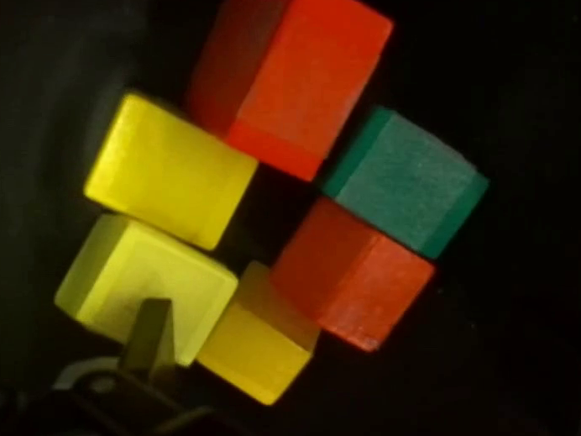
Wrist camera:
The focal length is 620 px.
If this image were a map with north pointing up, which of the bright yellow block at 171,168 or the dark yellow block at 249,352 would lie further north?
the bright yellow block
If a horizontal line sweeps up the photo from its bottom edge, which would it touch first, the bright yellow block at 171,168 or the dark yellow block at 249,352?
the dark yellow block
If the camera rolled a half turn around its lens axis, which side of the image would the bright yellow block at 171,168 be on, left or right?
right
